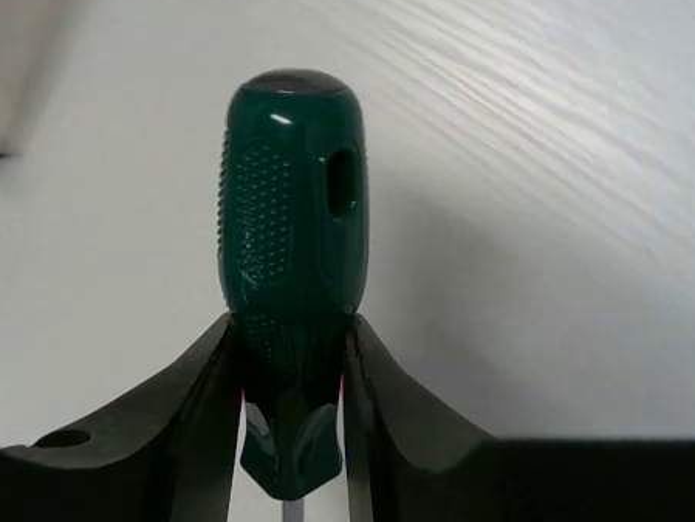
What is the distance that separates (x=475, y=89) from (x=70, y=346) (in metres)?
0.224

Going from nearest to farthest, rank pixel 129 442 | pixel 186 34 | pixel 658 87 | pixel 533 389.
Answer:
1. pixel 129 442
2. pixel 658 87
3. pixel 533 389
4. pixel 186 34

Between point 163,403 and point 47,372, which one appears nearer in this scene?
point 163,403

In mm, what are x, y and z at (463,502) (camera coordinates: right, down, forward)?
(7, 15, 39)

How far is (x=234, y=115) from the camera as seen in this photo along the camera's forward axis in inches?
4.58

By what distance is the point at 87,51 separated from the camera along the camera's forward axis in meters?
0.273

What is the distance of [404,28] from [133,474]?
0.677 feet

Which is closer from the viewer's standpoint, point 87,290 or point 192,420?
point 192,420

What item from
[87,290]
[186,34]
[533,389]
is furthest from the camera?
[87,290]

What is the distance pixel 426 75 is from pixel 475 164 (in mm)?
38

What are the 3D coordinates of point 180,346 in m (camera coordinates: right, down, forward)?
(-0.076, 0.039, 0.273)

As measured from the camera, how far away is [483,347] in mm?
231

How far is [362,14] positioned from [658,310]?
15.2 centimetres

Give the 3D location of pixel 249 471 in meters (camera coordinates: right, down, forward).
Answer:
(-0.024, 0.052, 0.148)

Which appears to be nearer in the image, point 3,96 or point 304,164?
point 304,164

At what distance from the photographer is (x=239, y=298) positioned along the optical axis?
5.00 inches

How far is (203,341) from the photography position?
0.120 m

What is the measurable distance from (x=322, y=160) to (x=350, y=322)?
40mm

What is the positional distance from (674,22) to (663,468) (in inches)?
8.28

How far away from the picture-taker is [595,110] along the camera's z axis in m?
0.211

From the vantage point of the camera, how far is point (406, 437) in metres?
0.075

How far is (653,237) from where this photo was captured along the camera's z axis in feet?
0.689

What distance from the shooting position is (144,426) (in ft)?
0.256
